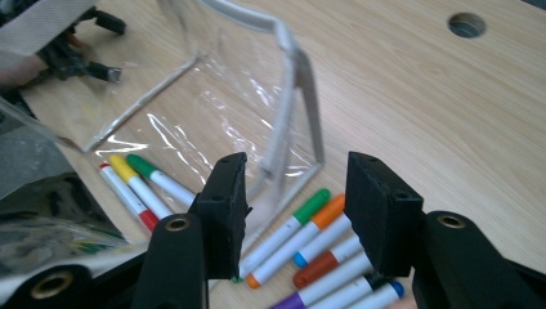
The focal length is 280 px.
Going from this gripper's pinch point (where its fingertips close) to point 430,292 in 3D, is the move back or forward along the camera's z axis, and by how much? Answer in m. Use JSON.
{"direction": "back", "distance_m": 0.048}

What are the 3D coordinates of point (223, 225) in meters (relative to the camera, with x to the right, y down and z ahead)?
(-0.013, 0.019, 0.073)

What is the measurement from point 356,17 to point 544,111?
264 millimetres

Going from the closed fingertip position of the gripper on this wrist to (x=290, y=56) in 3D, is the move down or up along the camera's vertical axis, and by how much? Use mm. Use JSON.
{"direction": "up", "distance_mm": 53}

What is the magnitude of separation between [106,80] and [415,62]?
1.408 ft

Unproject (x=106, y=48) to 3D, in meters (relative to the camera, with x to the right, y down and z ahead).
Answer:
(-0.263, -0.168, 0.439)

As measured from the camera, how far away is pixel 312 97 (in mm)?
205

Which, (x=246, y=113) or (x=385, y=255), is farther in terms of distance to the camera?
(x=246, y=113)

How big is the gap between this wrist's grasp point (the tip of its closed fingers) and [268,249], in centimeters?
19.3

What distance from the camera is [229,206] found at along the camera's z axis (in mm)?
73

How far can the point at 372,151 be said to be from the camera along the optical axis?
329 millimetres

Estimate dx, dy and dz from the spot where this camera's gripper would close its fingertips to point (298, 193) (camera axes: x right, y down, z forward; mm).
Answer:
(20, 38, 202)

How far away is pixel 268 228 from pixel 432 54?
31.7cm

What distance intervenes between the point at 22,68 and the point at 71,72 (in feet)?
0.239

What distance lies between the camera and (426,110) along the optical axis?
13.54 inches

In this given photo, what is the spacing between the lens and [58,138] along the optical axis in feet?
1.109

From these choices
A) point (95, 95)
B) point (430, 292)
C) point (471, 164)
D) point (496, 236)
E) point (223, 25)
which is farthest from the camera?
point (223, 25)

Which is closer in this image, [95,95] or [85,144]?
[85,144]

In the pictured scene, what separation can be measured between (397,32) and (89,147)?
447 millimetres

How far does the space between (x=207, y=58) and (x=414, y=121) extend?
0.294m

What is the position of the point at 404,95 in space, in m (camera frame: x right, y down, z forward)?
(0.168, -0.074, 0.355)

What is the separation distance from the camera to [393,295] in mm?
257

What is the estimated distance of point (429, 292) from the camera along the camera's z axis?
2.55 inches

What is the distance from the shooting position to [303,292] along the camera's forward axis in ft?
0.864

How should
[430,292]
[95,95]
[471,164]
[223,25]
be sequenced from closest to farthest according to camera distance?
[430,292], [471,164], [95,95], [223,25]

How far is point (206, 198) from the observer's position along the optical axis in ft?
0.242
